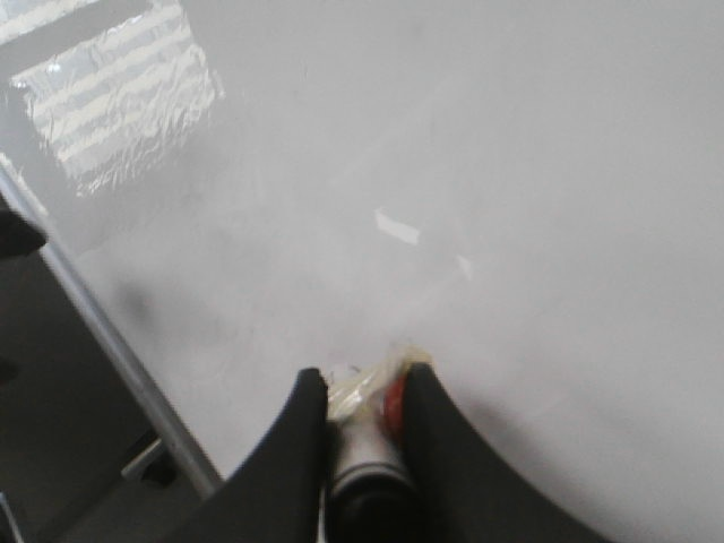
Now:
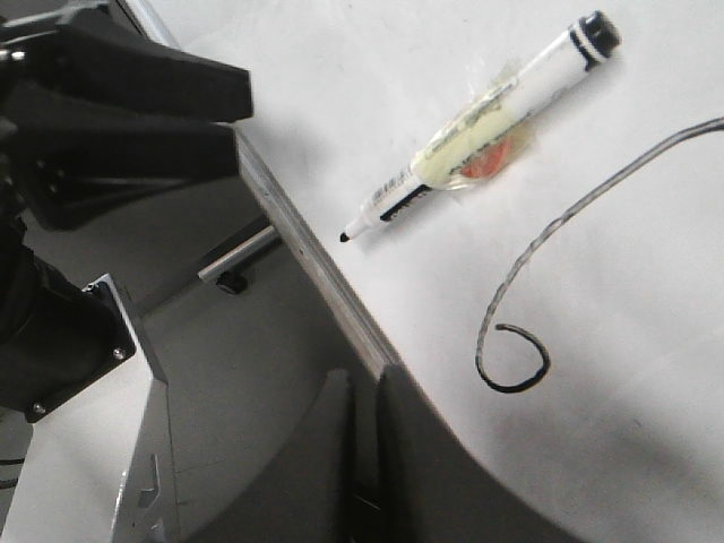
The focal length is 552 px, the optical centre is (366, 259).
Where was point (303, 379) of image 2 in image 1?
out of view
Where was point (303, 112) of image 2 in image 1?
[168, 314]
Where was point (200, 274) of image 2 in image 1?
[123, 472]
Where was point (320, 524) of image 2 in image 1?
on the gripper
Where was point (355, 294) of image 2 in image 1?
[222, 476]
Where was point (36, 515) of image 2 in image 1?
out of view
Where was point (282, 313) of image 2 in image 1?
hidden
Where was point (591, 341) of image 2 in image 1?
hidden
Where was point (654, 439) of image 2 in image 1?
out of view
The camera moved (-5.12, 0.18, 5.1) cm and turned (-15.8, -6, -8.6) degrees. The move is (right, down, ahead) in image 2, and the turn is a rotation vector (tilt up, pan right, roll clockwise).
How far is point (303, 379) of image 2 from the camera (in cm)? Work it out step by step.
Same point in image 1: out of view, so can't triangulate
Estimated depth ≈ 127.2 cm
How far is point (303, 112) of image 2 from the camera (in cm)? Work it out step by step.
Same point in image 1: (168, 314)
Lens distortion: small
With the camera's turn undone = (168, 314) rotated by (15.8, 6, 8.6) degrees = (234, 136)
Shift in x = 234 - 303 = -69 px
Pixels from centre = 234 - 366 = -132 px
Depth = (focal length × move right - pixels from centre × move ahead) / shift = (552 × (-5.12) - (-132) × 5.1) / (-69) = (-2826.24 - (-673.2)) / (-69) = -2153.04 / (-69) = 31.2 cm
